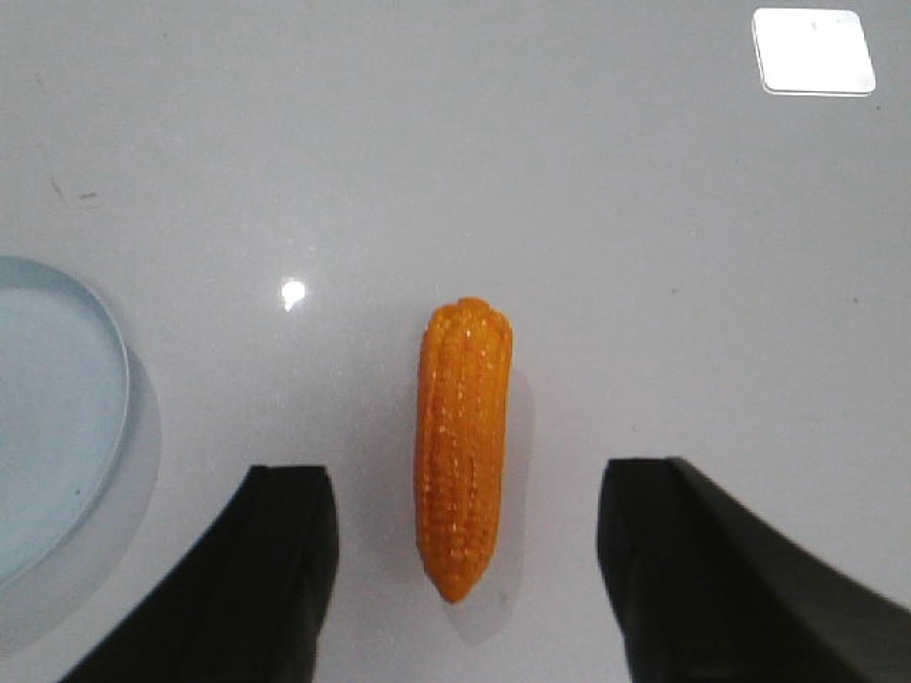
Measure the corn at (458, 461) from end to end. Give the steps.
Actual size ≈ 13.9 cm
Edges: (449, 600), (469, 300)
Size in pixels = √((469 − 449)² + (600 − 300)²) = 301 px
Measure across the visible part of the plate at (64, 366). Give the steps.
Actual size ≈ 14.2 cm
Edges: (64, 273), (64, 538)
Size in pixels = 538 − 273 = 265 px
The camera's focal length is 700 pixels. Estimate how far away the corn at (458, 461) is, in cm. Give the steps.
Depth = focal length × actual size ÷ size in pixels = 700 × 13.9 ÷ 301 = 32.3 cm
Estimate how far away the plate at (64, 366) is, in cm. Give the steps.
Depth = focal length × actual size ÷ size in pixels = 700 × 14.2 ÷ 265 = 37.5 cm
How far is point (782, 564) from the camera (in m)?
0.083
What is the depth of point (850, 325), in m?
0.389
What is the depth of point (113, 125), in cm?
45.1
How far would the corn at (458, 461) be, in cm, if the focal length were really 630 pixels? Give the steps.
Depth = focal length × actual size ÷ size in pixels = 630 × 13.9 ÷ 301 = 29.1 cm
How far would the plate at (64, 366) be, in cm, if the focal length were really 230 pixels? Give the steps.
Depth = focal length × actual size ÷ size in pixels = 230 × 14.2 ÷ 265 = 12.3 cm
